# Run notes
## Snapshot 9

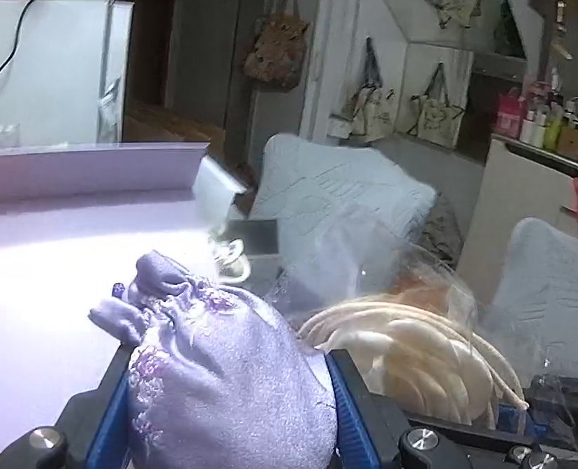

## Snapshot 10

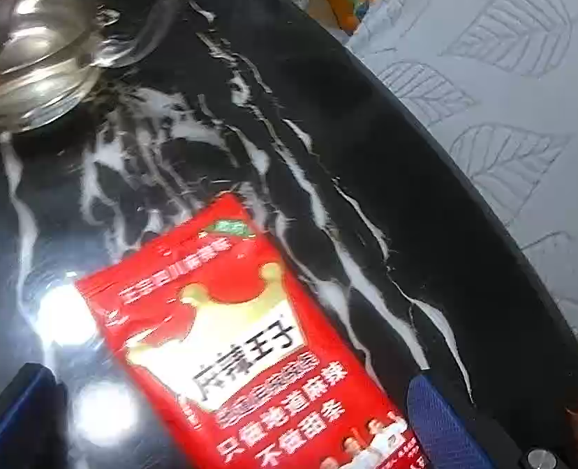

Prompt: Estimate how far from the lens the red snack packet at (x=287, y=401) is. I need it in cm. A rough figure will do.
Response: 11 centimetres

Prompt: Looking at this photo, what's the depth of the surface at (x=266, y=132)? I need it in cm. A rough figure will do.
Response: 17 centimetres

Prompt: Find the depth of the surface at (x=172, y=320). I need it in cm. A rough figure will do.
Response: 11 centimetres

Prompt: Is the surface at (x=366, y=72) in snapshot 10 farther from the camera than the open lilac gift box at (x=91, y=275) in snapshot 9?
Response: no

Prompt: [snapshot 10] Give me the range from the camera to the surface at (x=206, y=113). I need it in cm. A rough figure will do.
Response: 17 centimetres

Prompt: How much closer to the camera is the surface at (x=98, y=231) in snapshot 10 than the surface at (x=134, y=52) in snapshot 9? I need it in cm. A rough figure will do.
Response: 322 centimetres

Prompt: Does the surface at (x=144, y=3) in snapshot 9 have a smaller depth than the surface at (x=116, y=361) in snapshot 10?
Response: no

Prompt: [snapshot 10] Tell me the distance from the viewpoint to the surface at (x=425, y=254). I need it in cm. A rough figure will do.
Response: 15 centimetres

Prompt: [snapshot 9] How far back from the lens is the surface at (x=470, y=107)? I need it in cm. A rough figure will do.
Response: 255 centimetres

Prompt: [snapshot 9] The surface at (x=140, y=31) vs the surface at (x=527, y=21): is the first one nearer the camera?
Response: no

